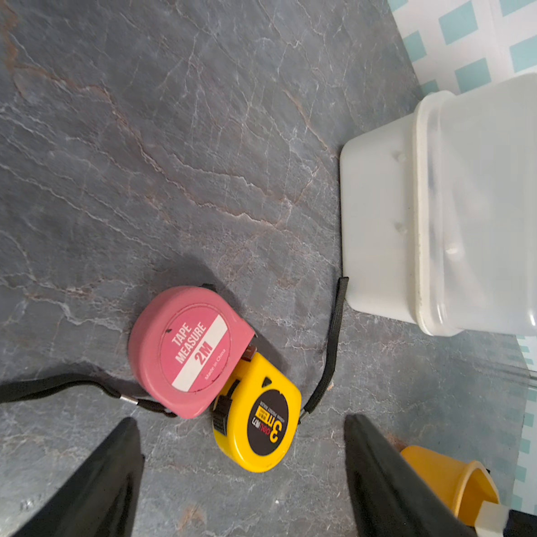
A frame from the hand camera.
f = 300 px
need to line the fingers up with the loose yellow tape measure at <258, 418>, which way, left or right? Right.
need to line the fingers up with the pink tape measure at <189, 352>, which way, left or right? Left.
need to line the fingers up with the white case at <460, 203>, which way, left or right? Right.
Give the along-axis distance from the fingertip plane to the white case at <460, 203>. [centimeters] About 12.3 cm.
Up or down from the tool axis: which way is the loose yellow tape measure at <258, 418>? Down.
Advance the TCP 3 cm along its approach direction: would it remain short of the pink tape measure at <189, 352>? Yep.
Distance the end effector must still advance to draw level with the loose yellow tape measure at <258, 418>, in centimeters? About 5.7 cm.
